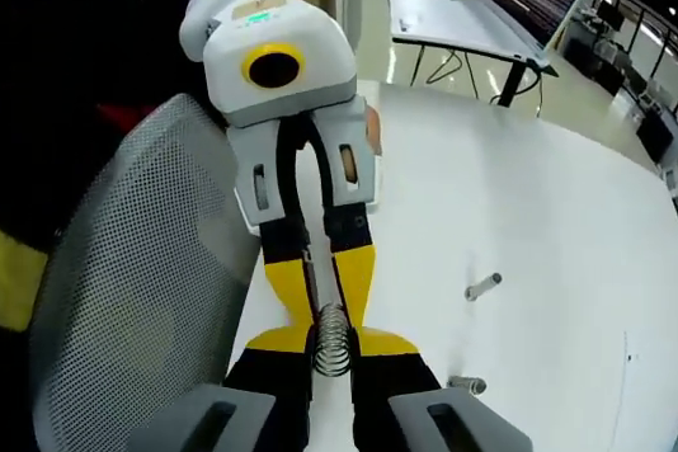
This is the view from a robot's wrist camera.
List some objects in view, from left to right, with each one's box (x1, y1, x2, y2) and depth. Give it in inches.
small metal cylinder: [447, 376, 488, 396]; 6.2 in
small metal cylinder: [465, 273, 503, 301]; 9.4 in

